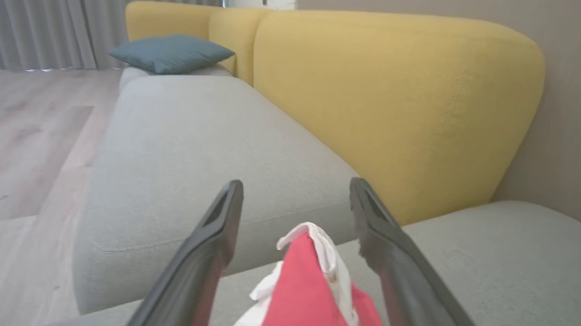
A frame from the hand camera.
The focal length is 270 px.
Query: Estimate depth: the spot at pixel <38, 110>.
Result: ~66.8 in
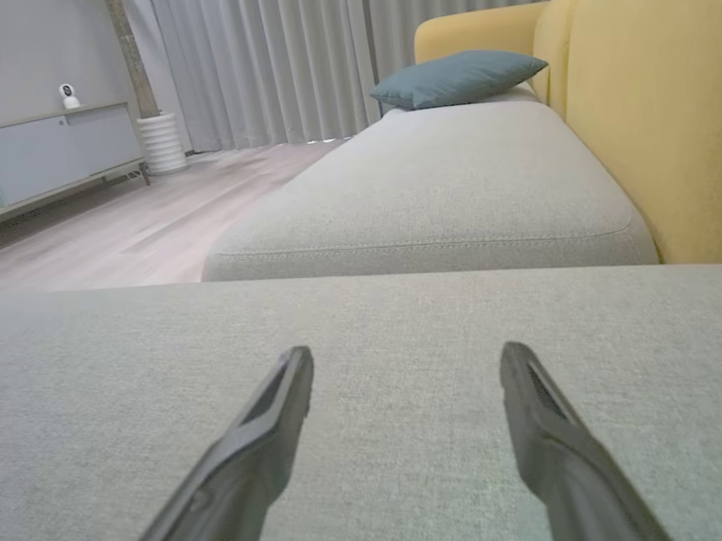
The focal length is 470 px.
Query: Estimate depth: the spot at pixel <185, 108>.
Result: ~160.3 in
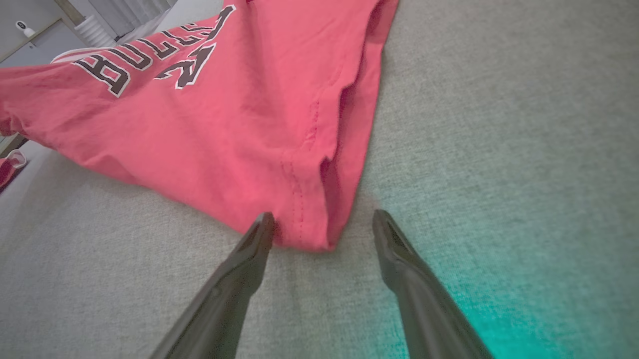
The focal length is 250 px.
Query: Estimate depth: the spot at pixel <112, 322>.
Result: ~4.8 in
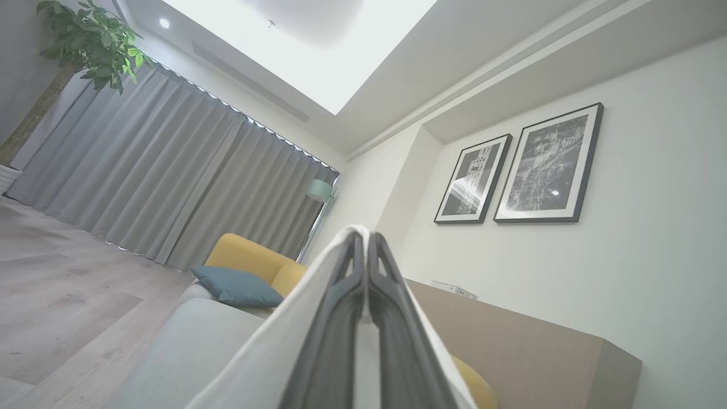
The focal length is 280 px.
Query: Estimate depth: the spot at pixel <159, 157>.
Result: ~126.7 in
